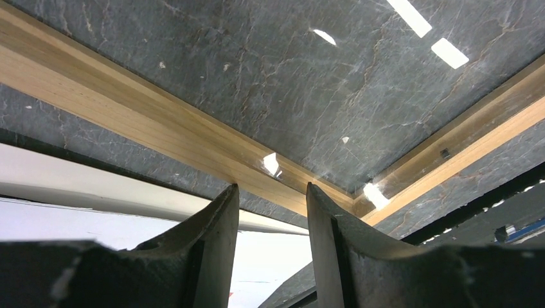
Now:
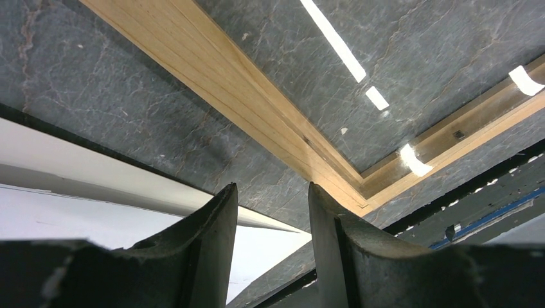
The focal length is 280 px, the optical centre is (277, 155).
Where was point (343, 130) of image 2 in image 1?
[344, 139]
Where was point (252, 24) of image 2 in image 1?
[230, 55]
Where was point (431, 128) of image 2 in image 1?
[447, 129]
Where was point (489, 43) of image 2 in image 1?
[500, 34]
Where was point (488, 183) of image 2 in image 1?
[540, 181]
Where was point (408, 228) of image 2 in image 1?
[445, 230]
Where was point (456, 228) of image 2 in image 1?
[509, 230]
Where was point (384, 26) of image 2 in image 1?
[365, 36]
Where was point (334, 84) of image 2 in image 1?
[324, 97]
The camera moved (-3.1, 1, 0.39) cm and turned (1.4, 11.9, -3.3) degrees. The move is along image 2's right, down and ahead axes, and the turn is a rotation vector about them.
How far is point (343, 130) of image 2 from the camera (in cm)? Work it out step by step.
Same point in image 1: (344, 139)
Lens distortion: small
Corrected for the turn = (344, 139) rotated by (-1.4, -11.9, 3.3) degrees = (285, 148)
Shift in x = 285 - 343 = -58 px
Pixels from centre = 285 - 277 = 8 px
Depth = (focal length * move right - pixels from centre * move ahead) / shift = (280 * (-3.1) - 8 * 0.39) / (-58) = (-868 - 3.12) / (-58) = -871.12 / (-58) = 15.0 cm
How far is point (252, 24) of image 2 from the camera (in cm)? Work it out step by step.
Same point in image 1: (230, 55)
Lens distortion: small
Corrected for the turn = (230, 55) rotated by (-1.4, -11.9, 3.3) degrees = (174, 53)
Shift in x = 174 - 252 = -78 px
Pixels from centre = 174 - 277 = -103 px
Depth = (focal length * move right - pixels from centre * move ahead) / shift = (280 * (-3.1) - (-103) * 0.39) / (-78) = (-868 - (-40.17)) / (-78) = -827.83 / (-78) = 10.6 cm
